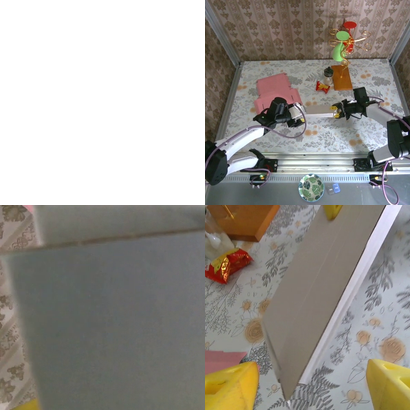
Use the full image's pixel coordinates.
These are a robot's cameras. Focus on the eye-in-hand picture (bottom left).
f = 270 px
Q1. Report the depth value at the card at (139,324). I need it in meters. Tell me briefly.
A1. The depth of the card at (139,324) is 0.050 meters.

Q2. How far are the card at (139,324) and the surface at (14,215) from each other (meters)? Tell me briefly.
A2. Measured point to point, the card at (139,324) and the surface at (14,215) are 0.809 meters apart.

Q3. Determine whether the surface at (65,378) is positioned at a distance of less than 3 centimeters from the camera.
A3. no

